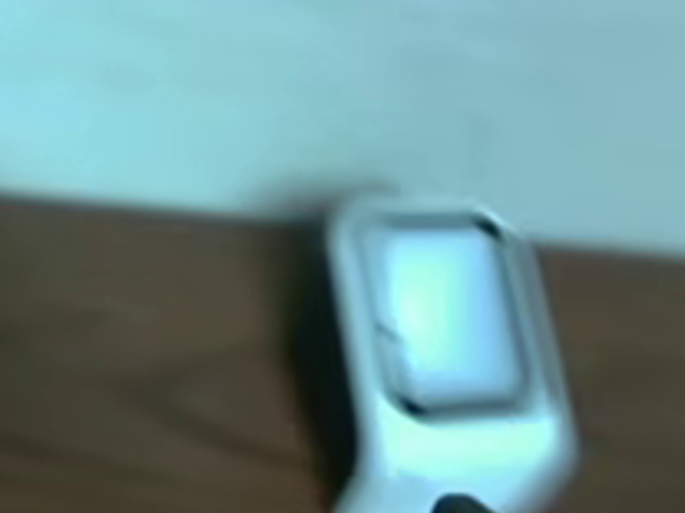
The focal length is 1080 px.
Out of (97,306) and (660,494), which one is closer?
(97,306)

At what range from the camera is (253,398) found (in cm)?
49.0

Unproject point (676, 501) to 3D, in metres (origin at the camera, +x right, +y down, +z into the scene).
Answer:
(0.150, 0.113, 0.560)

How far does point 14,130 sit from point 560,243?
31.6 centimetres

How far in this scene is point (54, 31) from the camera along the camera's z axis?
425mm

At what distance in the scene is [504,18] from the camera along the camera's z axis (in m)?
0.475

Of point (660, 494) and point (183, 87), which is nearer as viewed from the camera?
point (183, 87)

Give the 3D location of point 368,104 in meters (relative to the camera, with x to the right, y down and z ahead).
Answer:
(0.010, -0.070, 0.503)

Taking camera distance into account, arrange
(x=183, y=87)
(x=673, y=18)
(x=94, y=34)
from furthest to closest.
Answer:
(x=673, y=18) > (x=183, y=87) > (x=94, y=34)

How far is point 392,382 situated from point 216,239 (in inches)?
5.34

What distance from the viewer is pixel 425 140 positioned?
532 millimetres

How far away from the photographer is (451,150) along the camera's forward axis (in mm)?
544

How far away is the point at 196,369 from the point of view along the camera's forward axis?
1.596 ft

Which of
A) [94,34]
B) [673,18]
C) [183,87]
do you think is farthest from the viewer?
[673,18]

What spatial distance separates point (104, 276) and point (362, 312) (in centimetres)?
12.8

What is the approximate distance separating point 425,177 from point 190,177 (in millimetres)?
118

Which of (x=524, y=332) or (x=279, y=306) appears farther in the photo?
(x=279, y=306)

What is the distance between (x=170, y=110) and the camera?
47.9 centimetres

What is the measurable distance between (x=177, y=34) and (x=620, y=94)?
8.49 inches

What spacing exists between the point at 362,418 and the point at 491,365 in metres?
0.062

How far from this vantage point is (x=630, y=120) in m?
0.555

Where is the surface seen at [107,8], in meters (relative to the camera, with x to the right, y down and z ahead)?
(-0.094, -0.100, 0.421)

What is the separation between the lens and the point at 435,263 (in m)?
0.464
